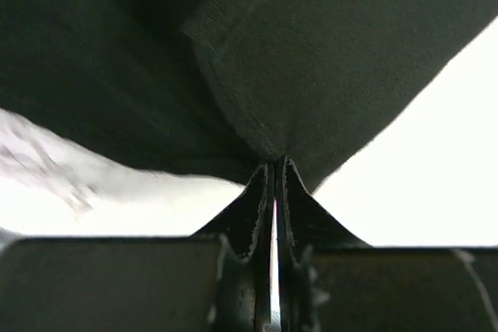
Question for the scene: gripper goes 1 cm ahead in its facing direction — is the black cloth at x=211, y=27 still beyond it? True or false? True.
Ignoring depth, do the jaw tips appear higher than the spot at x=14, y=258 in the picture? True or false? True.
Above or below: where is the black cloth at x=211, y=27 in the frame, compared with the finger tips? The black cloth at x=211, y=27 appears above the finger tips in the frame.
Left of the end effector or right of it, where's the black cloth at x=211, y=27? Going by the photo, left.
